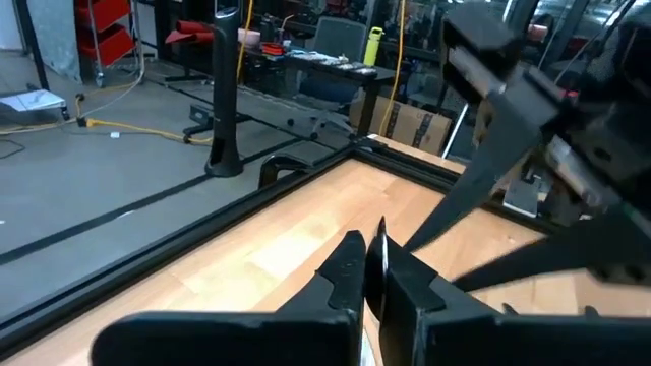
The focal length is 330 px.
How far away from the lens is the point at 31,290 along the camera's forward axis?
121.8 centimetres

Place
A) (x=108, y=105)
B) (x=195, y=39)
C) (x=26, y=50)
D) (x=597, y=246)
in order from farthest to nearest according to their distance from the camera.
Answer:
(x=26, y=50), (x=108, y=105), (x=195, y=39), (x=597, y=246)

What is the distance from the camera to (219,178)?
7.054 ft

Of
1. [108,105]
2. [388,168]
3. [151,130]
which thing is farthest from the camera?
[108,105]

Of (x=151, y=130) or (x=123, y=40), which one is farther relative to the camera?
(x=123, y=40)

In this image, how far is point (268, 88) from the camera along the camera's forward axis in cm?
368.6

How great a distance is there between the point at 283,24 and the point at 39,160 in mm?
1766

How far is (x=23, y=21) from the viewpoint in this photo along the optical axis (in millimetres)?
2728

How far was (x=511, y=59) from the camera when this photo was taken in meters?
0.154

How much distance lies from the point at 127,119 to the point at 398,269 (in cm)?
323.3

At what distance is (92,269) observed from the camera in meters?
1.344

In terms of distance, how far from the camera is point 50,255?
1372 mm

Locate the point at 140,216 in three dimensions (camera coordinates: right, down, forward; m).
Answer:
(-0.970, 0.154, 1.693)

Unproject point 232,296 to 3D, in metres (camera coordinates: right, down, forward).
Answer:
(-0.091, 0.104, 0.310)

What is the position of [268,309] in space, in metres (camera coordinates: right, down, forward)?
(-0.056, 0.114, 0.304)

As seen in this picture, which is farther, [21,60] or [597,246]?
[21,60]

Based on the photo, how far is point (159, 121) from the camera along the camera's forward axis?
2.821m

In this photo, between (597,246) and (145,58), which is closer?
(597,246)

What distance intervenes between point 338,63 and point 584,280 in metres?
1.787

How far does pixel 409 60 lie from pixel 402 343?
344.3cm

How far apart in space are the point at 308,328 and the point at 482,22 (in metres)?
0.164

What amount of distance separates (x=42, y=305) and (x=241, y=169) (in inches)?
82.05

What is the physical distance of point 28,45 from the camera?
109.09 inches
